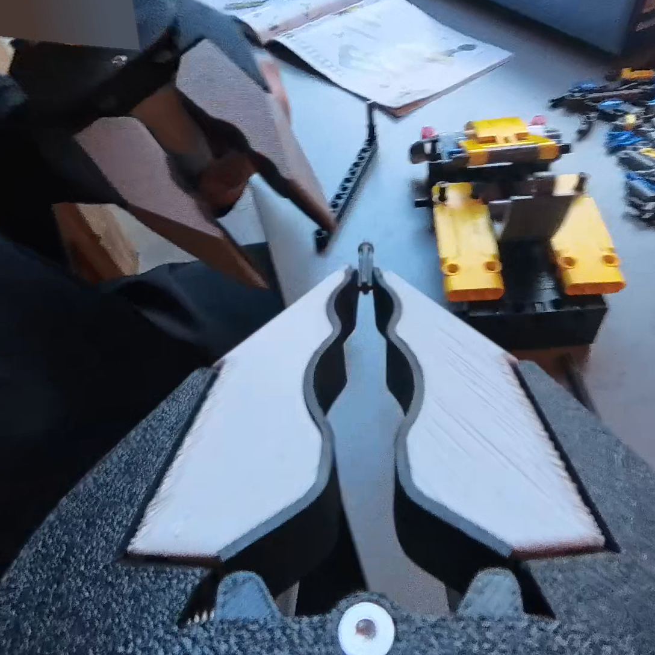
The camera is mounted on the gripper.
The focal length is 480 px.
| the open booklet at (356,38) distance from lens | 41 cm |
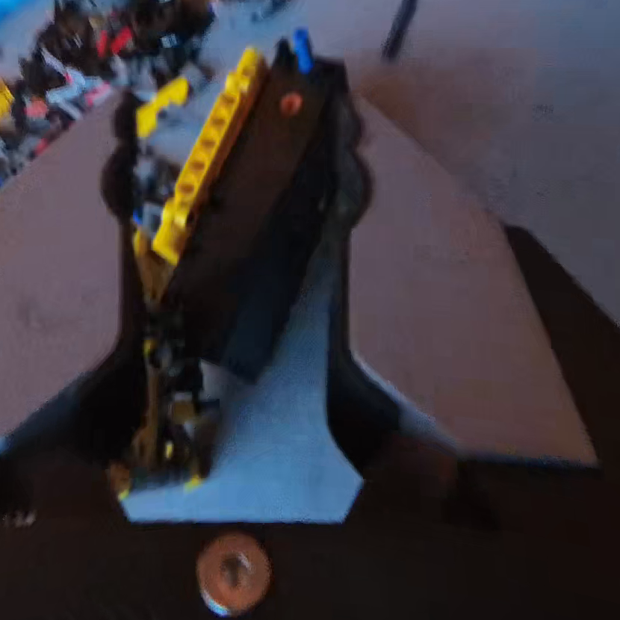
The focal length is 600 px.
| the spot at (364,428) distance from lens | 8 cm |
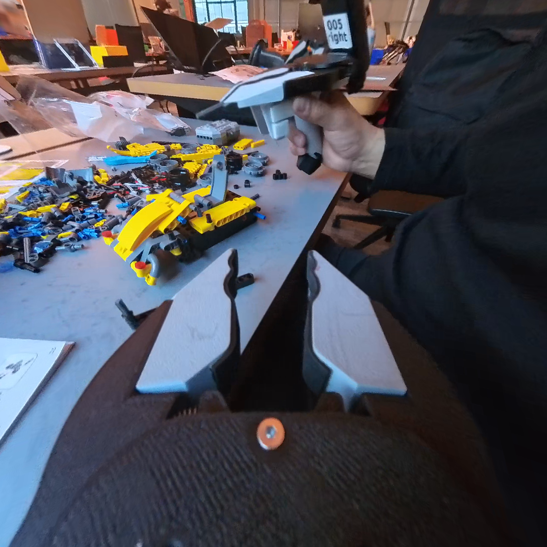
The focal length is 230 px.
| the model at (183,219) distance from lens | 21 cm |
